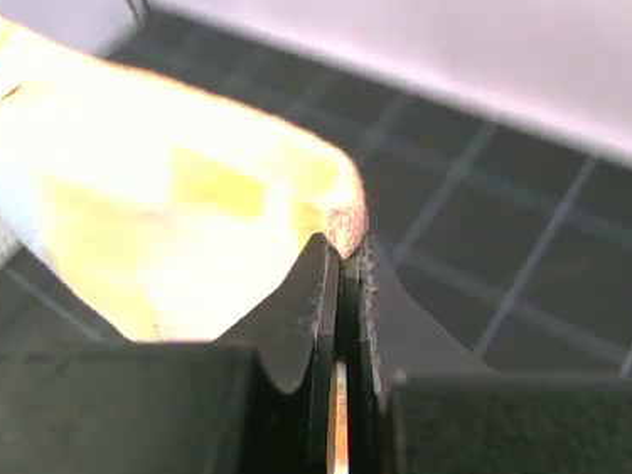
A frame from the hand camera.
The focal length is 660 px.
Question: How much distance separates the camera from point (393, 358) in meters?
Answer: 0.081

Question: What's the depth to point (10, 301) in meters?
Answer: 0.690

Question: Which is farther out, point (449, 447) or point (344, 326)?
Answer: point (344, 326)

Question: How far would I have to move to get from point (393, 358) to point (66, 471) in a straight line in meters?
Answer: 0.053

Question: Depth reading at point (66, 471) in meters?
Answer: 0.032

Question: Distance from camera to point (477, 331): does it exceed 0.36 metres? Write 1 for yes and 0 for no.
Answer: 1

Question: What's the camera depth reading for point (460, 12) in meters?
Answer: 0.629

